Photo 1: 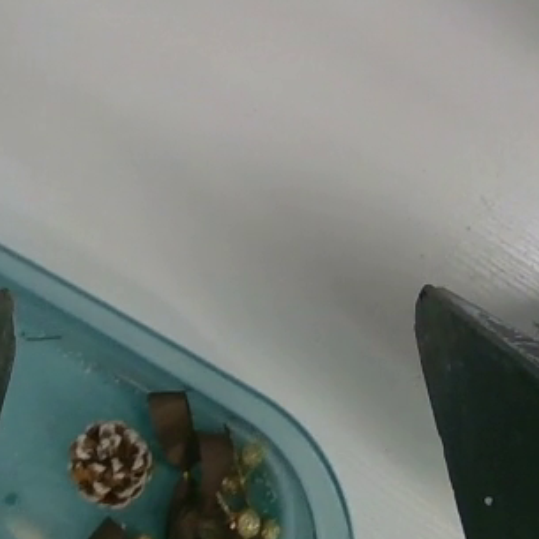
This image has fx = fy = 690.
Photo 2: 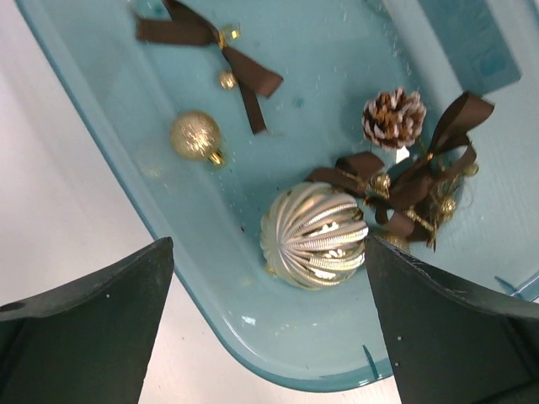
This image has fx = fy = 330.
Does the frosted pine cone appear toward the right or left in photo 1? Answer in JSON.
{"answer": "left"}
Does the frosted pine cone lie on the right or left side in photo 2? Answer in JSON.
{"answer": "right"}
